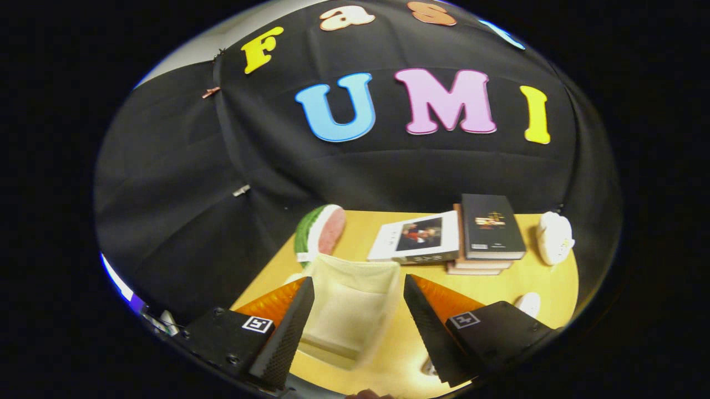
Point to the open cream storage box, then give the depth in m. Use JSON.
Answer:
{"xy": [352, 302], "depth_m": 0.434}

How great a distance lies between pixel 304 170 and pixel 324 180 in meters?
0.118

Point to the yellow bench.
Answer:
(549, 282)

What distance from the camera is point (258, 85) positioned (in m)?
0.614

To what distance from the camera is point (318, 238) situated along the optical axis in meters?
0.566

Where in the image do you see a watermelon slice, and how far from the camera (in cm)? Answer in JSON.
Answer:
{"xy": [320, 228], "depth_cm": 59.1}

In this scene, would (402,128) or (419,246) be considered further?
(402,128)

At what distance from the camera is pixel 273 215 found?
40.30 inches

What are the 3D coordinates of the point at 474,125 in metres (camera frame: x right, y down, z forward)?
(0.448, -0.366, 0.543)

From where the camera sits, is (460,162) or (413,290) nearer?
(413,290)

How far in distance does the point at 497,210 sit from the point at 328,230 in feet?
1.862

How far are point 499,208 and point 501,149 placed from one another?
336 millimetres

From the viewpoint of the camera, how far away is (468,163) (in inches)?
25.39

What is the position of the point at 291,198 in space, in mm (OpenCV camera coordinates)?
(-384, -52, 963)

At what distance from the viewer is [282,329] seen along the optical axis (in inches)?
2.67

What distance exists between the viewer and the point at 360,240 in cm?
66.3

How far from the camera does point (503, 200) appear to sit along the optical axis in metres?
0.481

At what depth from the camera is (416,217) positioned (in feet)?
2.229

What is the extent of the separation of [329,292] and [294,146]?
28.72 inches

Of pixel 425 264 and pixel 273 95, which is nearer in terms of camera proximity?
pixel 425 264
